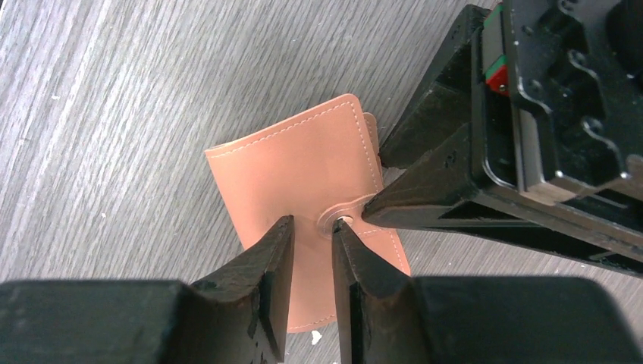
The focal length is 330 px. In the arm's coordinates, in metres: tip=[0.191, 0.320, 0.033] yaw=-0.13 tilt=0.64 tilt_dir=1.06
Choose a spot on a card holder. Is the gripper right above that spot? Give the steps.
Card holder: pixel (303, 183)
Where the gripper would land: (310, 225)
Offset right in the image ≈ -0.004 m
Offset up in the image ≈ 0.021 m
Image right, in the arm's axes = (cos(yaw), sin(yaw)) = (cos(-0.13), sin(-0.13)) = (0.992, -0.130)
Image up, in the arm's axes = (-sin(yaw), cos(yaw)) = (0.130, 0.992)
Move = offset right × image right + offset up × image up = -0.004 × (0.992, -0.130) + 0.021 × (0.130, 0.992) = (-0.001, 0.021) m
Goal = tip + move = (0.191, 0.320) + (-0.001, 0.021) = (0.190, 0.341) m
Distance to move = √((-0.001)² + 0.021²) = 0.021 m
Lined up (within 0.02 m)? 0.021 ≥ 0.02, so no
